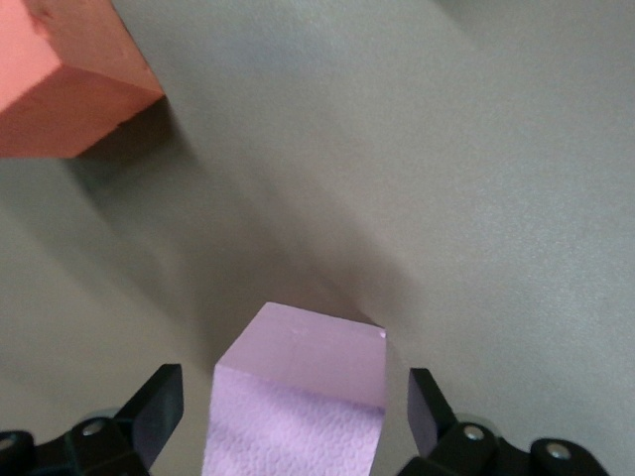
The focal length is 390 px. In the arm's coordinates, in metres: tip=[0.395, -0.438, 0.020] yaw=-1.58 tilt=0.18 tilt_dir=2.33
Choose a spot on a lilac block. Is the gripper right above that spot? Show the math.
Lilac block: pixel (299, 391)
Going straight down, the gripper lands at: (296, 387)
Gap right in the image ≈ 0.008 m
Gap up in the image ≈ 0.021 m
Image right, in the arm's axes = (cos(yaw), sin(yaw)) = (cos(-1.58), sin(-1.58)) = (-0.009, -1.000)
Image up, in the arm's axes = (-sin(yaw), cos(yaw)) = (1.000, -0.009)
Move = gap right × image right + gap up × image up = 0.008 × (-0.009, -1.000) + 0.021 × (1.000, -0.009) = (0.021, -0.008) m
Goal = tip + move = (0.395, -0.438) + (0.021, -0.008) = (0.416, -0.446) m
Distance to move = √(0.021² + (-0.008)²) = 0.022 m
Lined up (within 0.02 m)? 0.022 ≥ 0.02, so no
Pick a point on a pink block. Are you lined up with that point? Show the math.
Pink block: pixel (75, 76)
Going straight down, the gripper lands at: (296, 387)
Gap right in the image ≈ -0.067 m
Gap up in the image ≈ 0.123 m
Image right, in the arm's axes = (cos(yaw), sin(yaw)) = (cos(-1.58), sin(-1.58)) = (-0.009, -1.000)
Image up, in the arm's axes = (-sin(yaw), cos(yaw)) = (1.000, -0.009)
Move = gap right × image right + gap up × image up = -0.067 × (-0.009, -1.000) + 0.123 × (1.000, -0.009) = (0.124, 0.066) m
Goal = tip + move = (0.395, -0.438) + (0.124, 0.066) = (0.519, -0.372) m
Distance to move = √(0.124² + 0.066²) = 0.140 m
Lined up (within 0.02 m)? 0.140 ≥ 0.02, so no
